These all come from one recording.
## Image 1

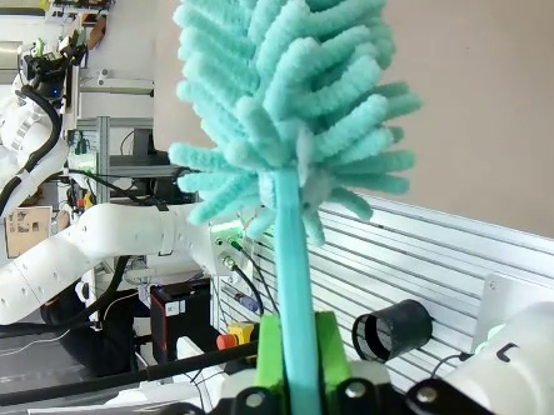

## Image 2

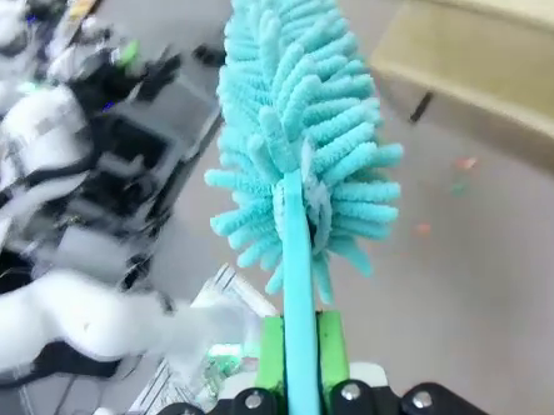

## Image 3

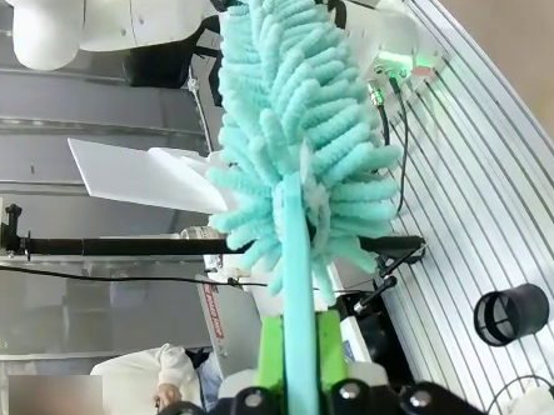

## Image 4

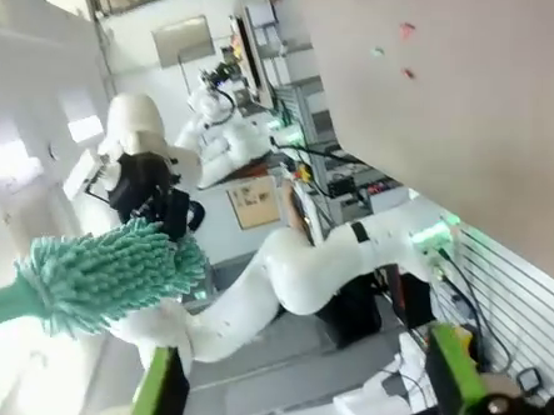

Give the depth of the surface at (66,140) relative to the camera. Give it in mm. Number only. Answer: 3834
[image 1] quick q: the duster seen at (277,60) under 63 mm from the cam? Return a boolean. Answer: false
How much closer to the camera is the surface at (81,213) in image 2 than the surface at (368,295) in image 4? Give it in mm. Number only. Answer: 704
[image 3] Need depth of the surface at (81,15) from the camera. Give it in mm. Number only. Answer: 576
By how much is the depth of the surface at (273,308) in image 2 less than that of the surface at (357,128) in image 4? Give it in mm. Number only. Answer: 177
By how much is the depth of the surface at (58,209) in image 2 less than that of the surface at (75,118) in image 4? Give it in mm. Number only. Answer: 2096
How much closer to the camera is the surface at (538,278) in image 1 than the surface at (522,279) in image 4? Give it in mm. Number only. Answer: 163
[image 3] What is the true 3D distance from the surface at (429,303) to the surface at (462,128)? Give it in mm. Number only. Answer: 324
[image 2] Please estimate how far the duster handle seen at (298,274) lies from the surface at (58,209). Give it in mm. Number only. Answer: 2265
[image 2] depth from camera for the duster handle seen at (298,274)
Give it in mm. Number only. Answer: 137
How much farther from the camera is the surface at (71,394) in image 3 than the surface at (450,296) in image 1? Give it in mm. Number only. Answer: 541
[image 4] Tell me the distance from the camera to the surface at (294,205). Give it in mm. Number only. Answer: 2952
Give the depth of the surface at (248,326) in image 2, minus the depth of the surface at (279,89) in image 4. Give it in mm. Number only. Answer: -1684
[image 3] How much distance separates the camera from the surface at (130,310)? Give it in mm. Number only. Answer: 2653
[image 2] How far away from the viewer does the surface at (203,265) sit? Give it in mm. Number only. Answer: 2090
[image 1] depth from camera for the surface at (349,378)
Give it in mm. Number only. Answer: 107
